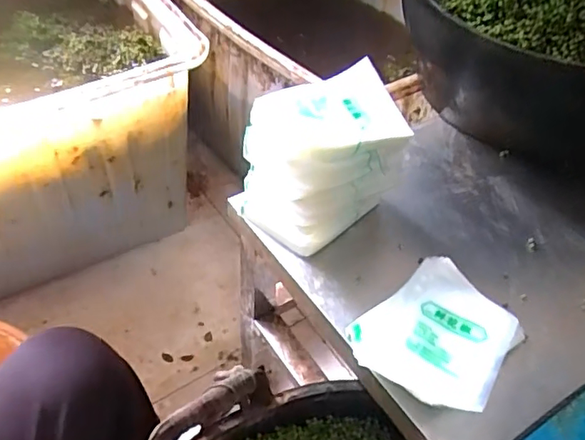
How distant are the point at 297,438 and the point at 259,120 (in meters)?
0.325

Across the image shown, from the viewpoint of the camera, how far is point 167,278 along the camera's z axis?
1161 mm

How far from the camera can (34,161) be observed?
854 mm

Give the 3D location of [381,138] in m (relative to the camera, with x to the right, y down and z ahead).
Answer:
(0.089, -0.081, 0.534)

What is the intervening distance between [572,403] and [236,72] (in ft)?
2.809

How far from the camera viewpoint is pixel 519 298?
1.919 feet

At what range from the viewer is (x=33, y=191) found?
0.882 meters

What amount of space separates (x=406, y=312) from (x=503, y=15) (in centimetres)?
37.1

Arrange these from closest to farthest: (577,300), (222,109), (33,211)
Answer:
(577,300) → (33,211) → (222,109)

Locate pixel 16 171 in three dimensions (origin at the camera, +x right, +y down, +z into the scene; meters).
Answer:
(-0.433, -0.077, 0.840)

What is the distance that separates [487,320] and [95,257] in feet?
2.787

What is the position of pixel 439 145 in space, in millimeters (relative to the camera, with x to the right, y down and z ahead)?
(213, -108, 778)

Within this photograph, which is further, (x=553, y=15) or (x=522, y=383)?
(x=553, y=15)

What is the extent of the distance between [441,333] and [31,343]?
37.0 cm

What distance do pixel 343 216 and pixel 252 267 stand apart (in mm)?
173

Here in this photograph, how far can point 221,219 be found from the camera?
51.67 inches

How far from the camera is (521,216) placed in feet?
2.246

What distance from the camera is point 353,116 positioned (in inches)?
21.79

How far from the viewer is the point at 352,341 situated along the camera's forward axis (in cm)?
50.2

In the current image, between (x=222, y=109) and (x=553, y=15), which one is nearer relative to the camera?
(x=553, y=15)

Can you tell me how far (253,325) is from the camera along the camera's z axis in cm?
79.4

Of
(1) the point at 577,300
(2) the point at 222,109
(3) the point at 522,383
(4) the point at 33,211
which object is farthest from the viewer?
(2) the point at 222,109

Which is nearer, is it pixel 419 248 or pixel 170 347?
pixel 419 248
